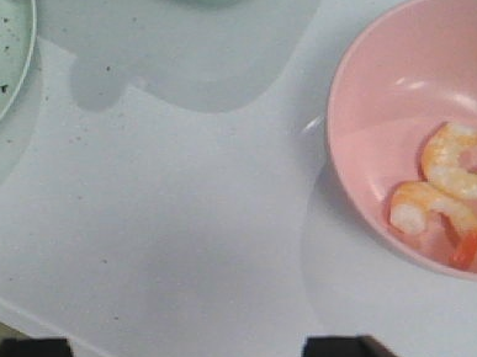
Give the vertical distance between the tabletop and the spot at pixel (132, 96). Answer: 0.0in
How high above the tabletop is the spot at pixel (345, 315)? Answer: 0.0in
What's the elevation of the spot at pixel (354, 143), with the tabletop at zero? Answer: 0.7in
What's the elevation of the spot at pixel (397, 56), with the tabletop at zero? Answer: 1.4in
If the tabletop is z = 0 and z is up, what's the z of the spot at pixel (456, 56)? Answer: 1.3in
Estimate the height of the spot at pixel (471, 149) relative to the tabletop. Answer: 0.6in
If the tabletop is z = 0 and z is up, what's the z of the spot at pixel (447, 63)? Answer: 1.2in
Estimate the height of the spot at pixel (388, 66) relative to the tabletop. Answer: 1.3in
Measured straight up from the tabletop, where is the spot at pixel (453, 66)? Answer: 1.1in
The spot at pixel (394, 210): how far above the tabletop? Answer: 0.7in
